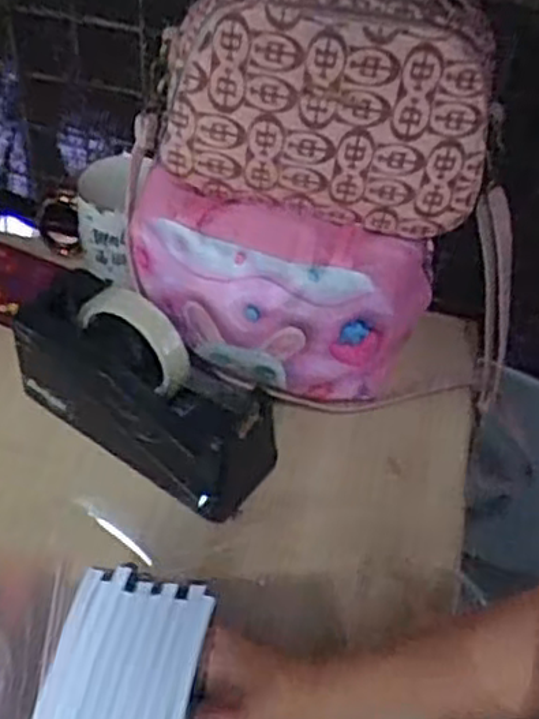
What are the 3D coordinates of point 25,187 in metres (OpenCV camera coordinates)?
(-0.286, -0.201, 1.032)

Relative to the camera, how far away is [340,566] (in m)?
0.672

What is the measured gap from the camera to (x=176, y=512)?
677 millimetres

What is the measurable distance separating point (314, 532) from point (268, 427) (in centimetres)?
9.6

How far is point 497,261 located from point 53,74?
0.444 meters

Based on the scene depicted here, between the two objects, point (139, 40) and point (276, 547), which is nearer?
point (276, 547)

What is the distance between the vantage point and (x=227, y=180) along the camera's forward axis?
65.8 centimetres

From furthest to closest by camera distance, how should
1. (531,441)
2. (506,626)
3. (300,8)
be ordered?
(531,441) → (300,8) → (506,626)

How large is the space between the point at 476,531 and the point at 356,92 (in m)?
0.593

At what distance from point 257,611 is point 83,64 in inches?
20.07

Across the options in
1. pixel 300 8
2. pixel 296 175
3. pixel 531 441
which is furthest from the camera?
pixel 531 441

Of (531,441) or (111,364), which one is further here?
(531,441)

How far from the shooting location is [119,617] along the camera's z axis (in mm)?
404

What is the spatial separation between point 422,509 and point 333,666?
0.796 ft

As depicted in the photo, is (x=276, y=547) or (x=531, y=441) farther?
(x=531, y=441)

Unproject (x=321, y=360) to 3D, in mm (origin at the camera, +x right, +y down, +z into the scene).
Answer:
(41, 1, 711)

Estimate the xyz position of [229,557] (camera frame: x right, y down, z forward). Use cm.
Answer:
(-3.0, 15.0, 66.5)

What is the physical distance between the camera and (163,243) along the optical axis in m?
0.659

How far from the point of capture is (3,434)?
0.716 metres

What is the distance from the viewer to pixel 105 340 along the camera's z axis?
66.6cm

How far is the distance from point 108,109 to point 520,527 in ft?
2.088

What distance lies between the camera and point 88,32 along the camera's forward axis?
0.760 metres

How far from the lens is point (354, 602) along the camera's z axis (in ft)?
2.152
